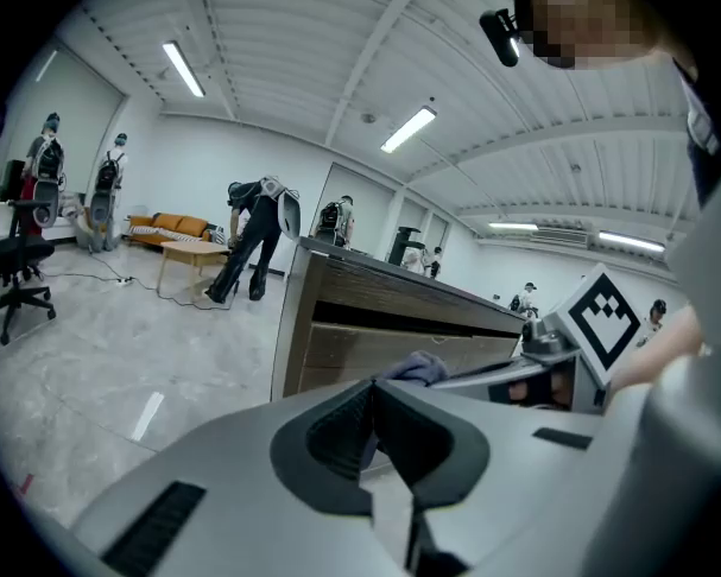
So how far away from us is pixel (372,166) in this picture in cm? Answer: 333
From this vantage point, how far off is pixel (326,366) in cm? Answer: 23
Pixel (394,158): how much farther than pixel (220,286) in cm? Answer: 163
Of pixel (443,272) and pixel (402,165), which one is farther from the camera? Answer: pixel (443,272)
the depth at pixel (320,141) in cm? Answer: 287
Give an estimate of the distance between pixel (443,272) and pixel (372,166). Report lengths in cm. Answer: 320
